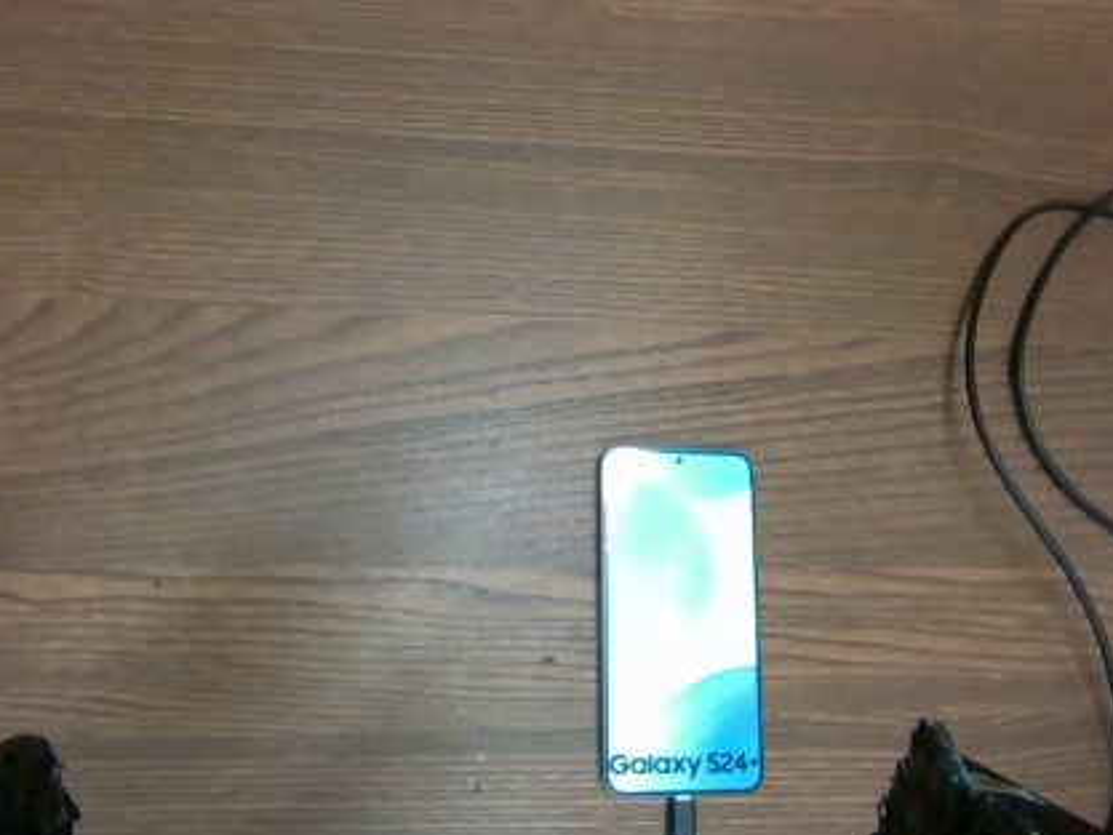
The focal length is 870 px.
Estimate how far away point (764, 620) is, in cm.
41.8
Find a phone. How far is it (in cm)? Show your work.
Location: (681, 604)
Edges: (681, 449), (681, 793)
Span in the image = 793 - 449 = 344 px
Physical span ≈ 15.9 cm
Distance = focal length × physical span / span in the image = 870 × 15.9 / 344 = 40.2 cm
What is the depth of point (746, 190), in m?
0.45
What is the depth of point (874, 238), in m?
0.46
